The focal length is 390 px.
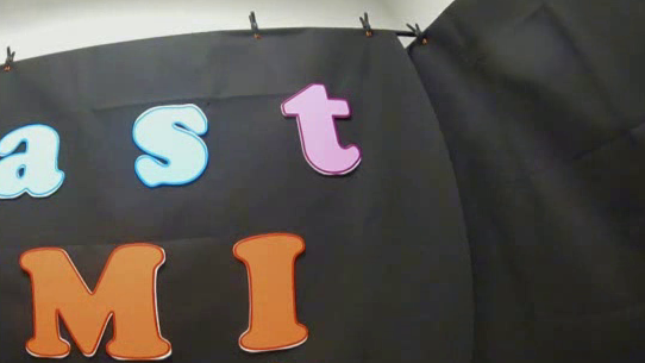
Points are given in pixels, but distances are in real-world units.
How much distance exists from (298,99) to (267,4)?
46.13 inches

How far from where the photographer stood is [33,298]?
624 millimetres

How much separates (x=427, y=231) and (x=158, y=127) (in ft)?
2.310

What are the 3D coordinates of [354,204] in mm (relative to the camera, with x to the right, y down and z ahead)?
(75, 58, 911)

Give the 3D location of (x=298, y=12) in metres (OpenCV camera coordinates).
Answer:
(-0.047, -0.994, 1.867)

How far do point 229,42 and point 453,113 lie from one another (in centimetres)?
67.1

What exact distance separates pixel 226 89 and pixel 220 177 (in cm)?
27.8

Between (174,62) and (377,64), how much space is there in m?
0.582

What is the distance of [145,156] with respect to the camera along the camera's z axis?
81.6cm

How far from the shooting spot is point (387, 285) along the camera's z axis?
2.811 feet

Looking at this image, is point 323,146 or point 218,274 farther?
point 323,146

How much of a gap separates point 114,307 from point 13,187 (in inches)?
16.65

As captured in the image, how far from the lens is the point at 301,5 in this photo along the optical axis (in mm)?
1902

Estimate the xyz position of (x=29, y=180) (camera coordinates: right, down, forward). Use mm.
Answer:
(-670, -16, 718)

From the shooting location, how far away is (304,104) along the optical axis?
38.77 inches

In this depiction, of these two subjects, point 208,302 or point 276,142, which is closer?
point 208,302

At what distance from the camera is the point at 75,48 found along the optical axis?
0.919 m

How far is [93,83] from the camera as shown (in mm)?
862

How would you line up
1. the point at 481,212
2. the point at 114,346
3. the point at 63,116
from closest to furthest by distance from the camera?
the point at 114,346 < the point at 63,116 < the point at 481,212

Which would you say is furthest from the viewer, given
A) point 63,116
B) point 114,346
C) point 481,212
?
point 481,212

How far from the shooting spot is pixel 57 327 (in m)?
0.619

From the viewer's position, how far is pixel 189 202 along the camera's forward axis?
31.64 inches
